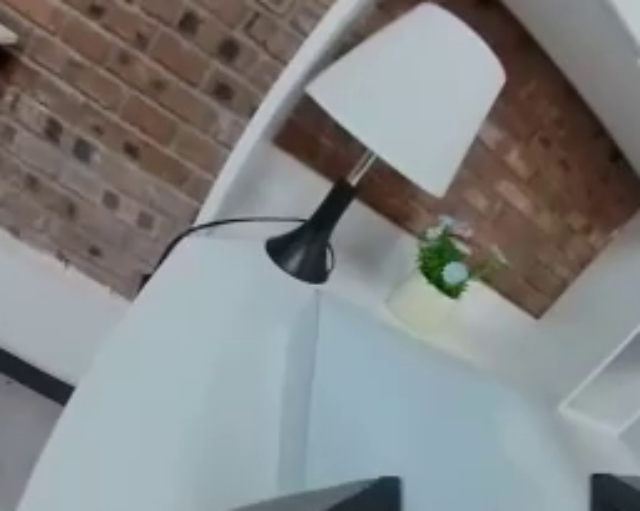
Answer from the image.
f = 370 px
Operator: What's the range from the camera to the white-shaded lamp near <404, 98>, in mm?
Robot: 383 mm.
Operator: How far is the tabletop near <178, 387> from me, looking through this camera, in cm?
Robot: 30.2 cm from the camera.
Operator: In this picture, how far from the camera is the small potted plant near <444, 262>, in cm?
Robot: It's about 53.1 cm away.
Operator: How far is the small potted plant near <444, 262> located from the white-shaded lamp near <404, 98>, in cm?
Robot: Straight line: 24.9 cm.
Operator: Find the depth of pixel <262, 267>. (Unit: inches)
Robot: 19.9 in or so.
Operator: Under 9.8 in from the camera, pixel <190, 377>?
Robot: No
